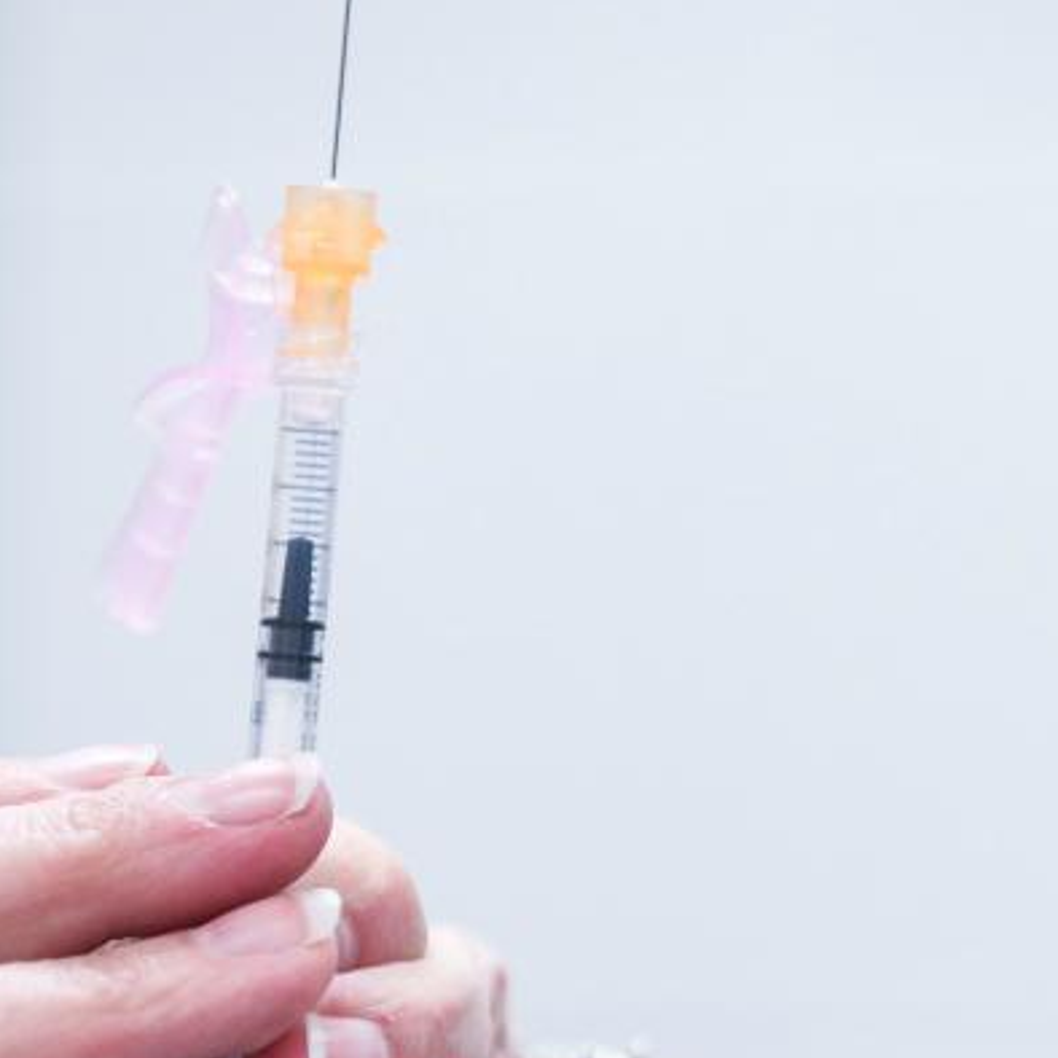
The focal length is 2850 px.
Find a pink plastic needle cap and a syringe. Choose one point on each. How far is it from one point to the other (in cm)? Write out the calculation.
Pink plastic needle cap: at (194, 414), depth ~ 27.7 cm
Syringe: at (277, 726), depth ~ 27.8 cm
Gap across the image ~ 3.1 cm
Depth gap = 27.8 - 27.7 = 0.1 cm
Distance = sqrt(gap across the image**2 + depth gap**2) = sqrt(3.1**2 + 0.1**2) = 3.1 cm
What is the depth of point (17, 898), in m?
0.252
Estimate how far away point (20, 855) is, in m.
0.251
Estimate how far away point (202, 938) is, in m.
0.254
